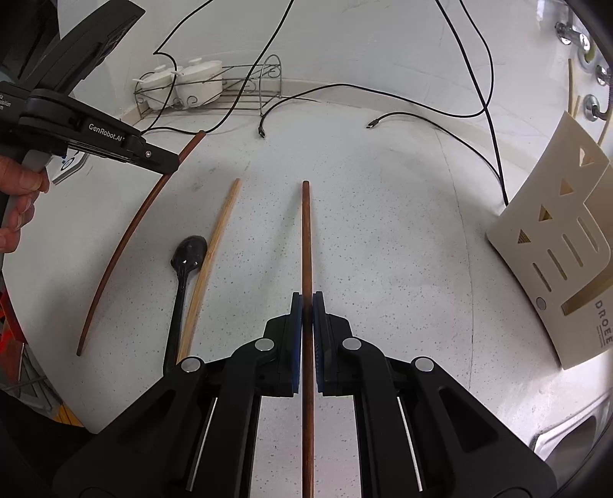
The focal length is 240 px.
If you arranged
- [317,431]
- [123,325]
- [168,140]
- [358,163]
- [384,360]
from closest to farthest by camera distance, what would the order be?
[384,360] < [317,431] < [123,325] < [358,163] < [168,140]

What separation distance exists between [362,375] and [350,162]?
246mm

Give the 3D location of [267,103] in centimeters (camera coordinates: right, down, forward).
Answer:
(-6.6, -24.7, 36.6)

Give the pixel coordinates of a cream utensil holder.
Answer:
(555, 261)

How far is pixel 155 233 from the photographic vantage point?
20.0cm

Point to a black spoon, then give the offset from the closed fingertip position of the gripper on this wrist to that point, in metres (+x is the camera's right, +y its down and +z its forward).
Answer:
(184, 276), offset (-0.097, -0.009, 0.040)

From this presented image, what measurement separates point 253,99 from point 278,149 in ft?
0.648

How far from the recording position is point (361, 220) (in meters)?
0.214

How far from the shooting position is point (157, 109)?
1.188 feet

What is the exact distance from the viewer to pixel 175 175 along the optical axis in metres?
0.251

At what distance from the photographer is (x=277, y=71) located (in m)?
0.349

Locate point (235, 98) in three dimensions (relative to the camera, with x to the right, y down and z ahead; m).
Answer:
(-0.136, -0.281, 0.384)

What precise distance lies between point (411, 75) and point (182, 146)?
1.273 feet

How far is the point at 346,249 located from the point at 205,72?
1.220 ft

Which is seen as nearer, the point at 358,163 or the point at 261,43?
the point at 358,163

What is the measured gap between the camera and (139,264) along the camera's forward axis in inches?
7.08

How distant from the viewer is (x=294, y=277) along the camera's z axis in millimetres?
179

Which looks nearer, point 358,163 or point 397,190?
point 397,190

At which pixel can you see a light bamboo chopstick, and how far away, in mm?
(210,252), 183 mm

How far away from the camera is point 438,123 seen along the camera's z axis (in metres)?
0.340
